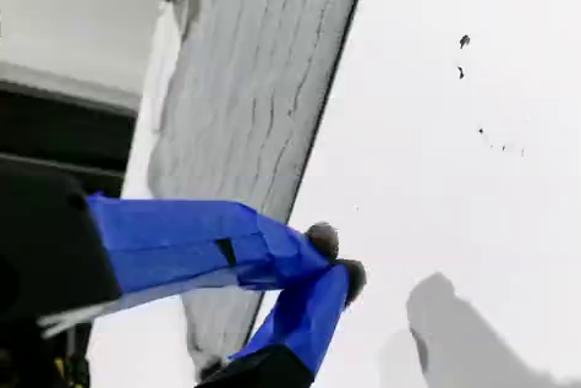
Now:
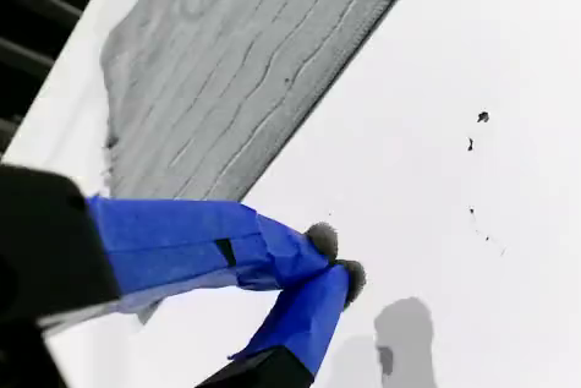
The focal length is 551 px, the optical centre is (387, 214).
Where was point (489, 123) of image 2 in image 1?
[472, 41]
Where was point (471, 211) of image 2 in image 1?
[480, 132]
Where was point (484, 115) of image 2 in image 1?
[465, 38]
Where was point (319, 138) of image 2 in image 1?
[330, 146]
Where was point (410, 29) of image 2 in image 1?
[378, 7]
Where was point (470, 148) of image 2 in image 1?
[461, 76]
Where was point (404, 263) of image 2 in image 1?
[435, 216]
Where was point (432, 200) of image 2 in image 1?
[442, 142]
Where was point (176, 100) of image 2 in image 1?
[211, 184]
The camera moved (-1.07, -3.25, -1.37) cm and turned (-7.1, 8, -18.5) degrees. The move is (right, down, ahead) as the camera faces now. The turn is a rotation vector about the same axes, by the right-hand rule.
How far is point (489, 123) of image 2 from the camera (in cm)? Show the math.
Match in image 1: (472, 41)
Lens distortion: small
Without the rotation = (472, 41) rotated by (7.1, -8, 18.5) degrees = (460, -7)
Shift in y = -7 - 123 = -130 px
Pixels from centre = -7 - 214 = -221 px
Depth = (focal length * move down - pixels from centre * move ahead) / shift = (551 * (-3.25) - (-221) * (-1.37)) / (-130) = (-1790.75 - 302.77) / (-130) = -2093.52 / (-130) = 16.1 cm
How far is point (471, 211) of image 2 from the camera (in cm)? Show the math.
Match in image 1: (480, 132)
Lens distortion: small
Without the rotation = (480, 132) rotated by (7.1, -8, 18.5) degrees = (437, 86)
Shift in y = 86 - 211 = -125 px
Pixels from centre = 86 - 214 = -128 px
Depth = (focal length * move down - pixels from centre * move ahead) / shift = (551 * (-3.25) - (-128) * (-1.37)) / (-125) = (-1790.75 - 175.36) / (-125) = -1966.11 / (-125) = 15.7 cm
